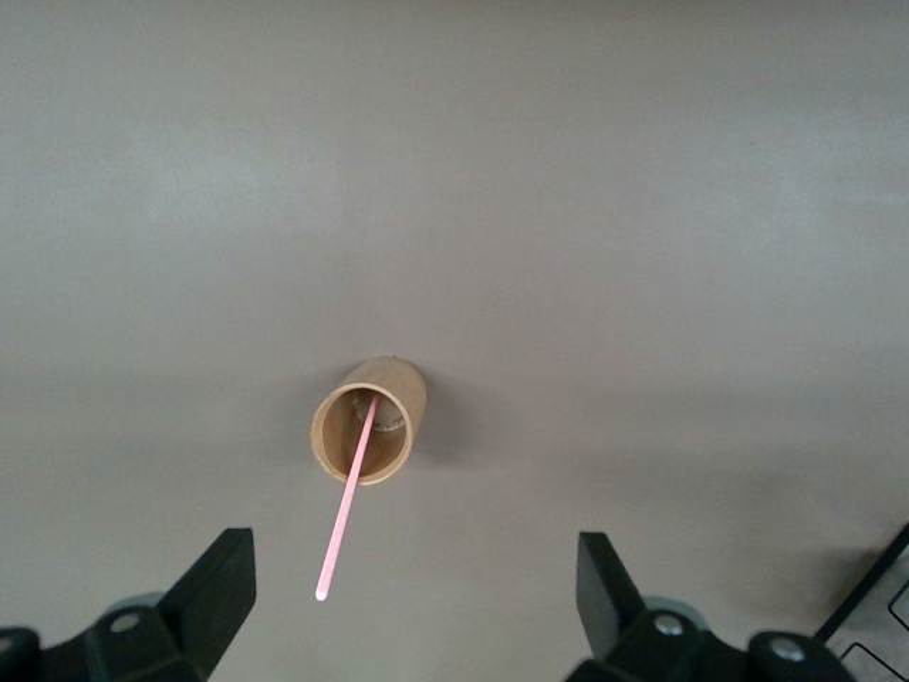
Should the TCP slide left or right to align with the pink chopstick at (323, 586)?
left

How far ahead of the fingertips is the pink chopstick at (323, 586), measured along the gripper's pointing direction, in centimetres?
17.0 centimetres

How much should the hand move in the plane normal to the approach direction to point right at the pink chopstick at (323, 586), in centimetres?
left by 7.3 centimetres, down by 11.4 centimetres

